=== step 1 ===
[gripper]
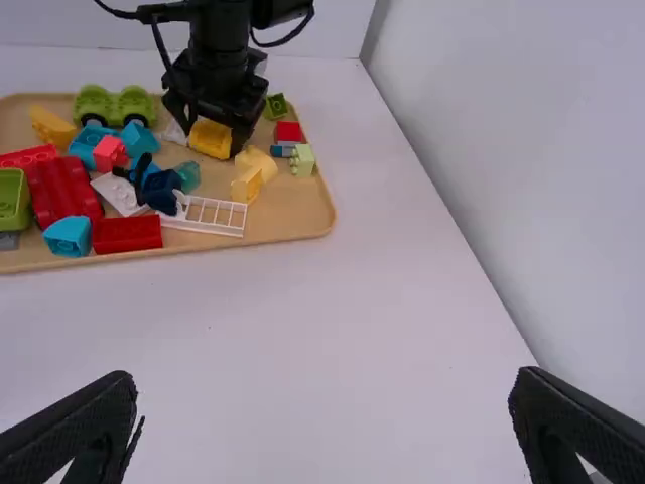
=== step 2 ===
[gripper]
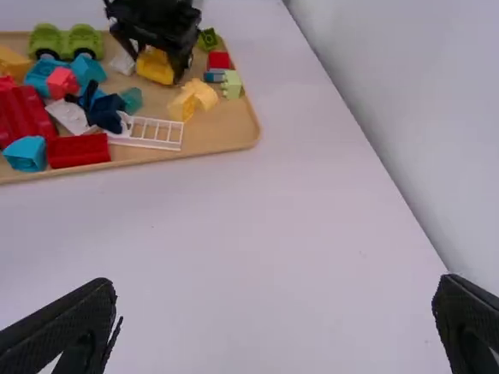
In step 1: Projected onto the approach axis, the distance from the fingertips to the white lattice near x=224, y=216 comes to 35.8 centimetres.
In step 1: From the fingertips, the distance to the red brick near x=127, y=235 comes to 36.2 centimetres.
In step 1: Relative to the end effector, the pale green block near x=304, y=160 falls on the left.
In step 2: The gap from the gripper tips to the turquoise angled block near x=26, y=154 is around 38.4 centimetres.
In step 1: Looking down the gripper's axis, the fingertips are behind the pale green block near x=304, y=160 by 43.5 centimetres.
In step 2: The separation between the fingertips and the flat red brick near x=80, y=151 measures 37.7 centimetres.
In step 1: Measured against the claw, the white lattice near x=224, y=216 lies left.
